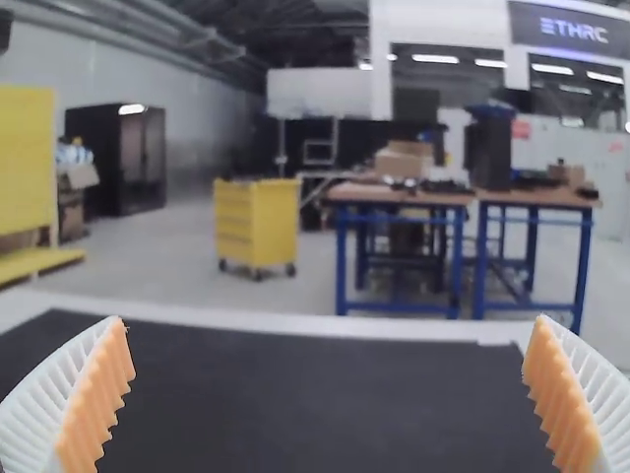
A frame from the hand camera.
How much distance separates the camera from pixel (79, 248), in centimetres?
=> ~501.3 centimetres.
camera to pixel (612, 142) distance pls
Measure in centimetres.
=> ~572.2 centimetres.
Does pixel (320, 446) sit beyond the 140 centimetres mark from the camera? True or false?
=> False.
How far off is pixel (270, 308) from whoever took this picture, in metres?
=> ~3.492 metres.
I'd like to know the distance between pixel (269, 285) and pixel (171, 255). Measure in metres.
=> ~1.379 metres.
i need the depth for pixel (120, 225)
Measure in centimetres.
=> ~649.8 centimetres.
